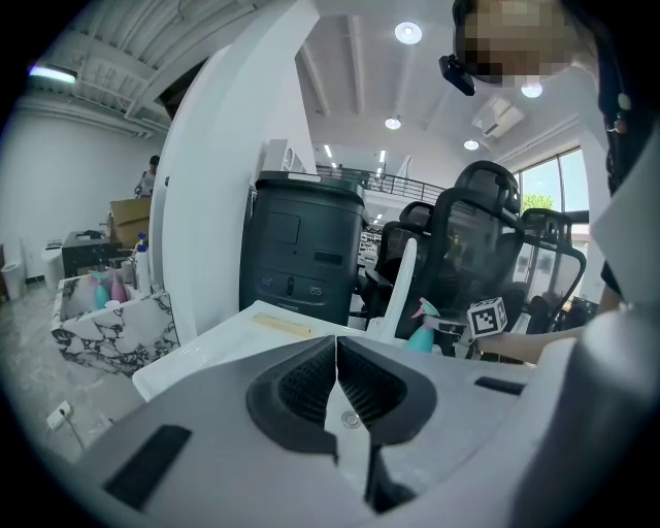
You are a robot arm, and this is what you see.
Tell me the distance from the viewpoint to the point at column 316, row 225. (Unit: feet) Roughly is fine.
Around 2 feet.
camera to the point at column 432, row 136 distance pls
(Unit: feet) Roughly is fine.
Around 12 feet.
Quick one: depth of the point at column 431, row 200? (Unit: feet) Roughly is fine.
Around 15 feet.
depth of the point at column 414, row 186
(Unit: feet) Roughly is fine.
Around 16 feet.
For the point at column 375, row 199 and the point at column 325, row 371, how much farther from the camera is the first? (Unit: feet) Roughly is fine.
Around 17 feet.
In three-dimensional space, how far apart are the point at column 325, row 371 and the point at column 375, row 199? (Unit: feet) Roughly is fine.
Around 19 feet.
